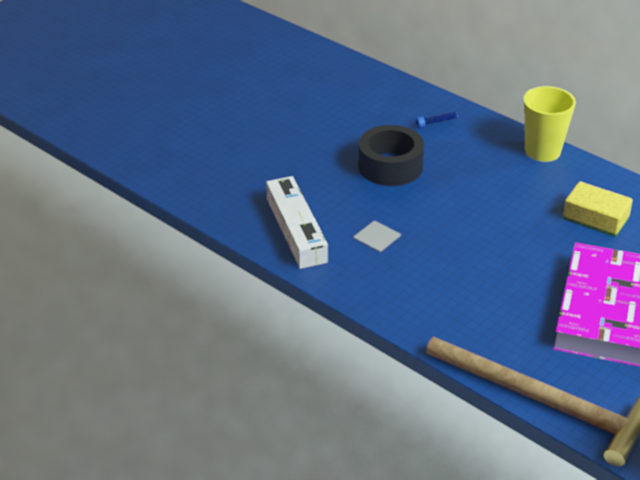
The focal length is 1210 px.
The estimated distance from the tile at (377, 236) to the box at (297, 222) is 0.13 metres.
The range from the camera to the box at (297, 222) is 1.84 metres.
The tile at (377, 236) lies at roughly 1.87 metres from the camera.
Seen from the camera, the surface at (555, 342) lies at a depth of 1.69 metres.
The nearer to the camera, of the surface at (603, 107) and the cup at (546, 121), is the cup at (546, 121).
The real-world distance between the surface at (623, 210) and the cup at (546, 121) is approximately 0.21 metres.
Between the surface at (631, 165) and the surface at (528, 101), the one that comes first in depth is the surface at (528, 101).
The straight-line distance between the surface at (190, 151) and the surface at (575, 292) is 0.71 metres.
